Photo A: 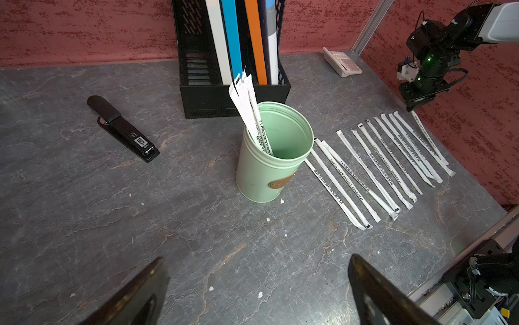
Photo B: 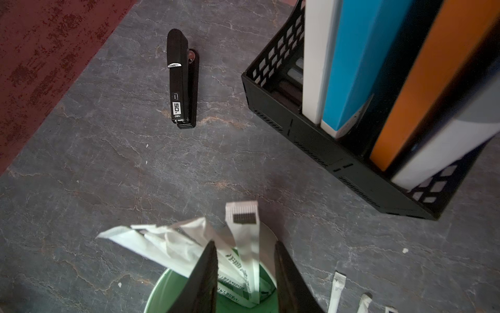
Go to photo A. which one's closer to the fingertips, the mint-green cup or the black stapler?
the mint-green cup
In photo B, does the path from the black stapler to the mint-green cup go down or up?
down
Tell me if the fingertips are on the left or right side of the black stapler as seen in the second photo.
right
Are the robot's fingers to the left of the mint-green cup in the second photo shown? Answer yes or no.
no
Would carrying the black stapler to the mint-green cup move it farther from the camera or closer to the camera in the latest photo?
closer
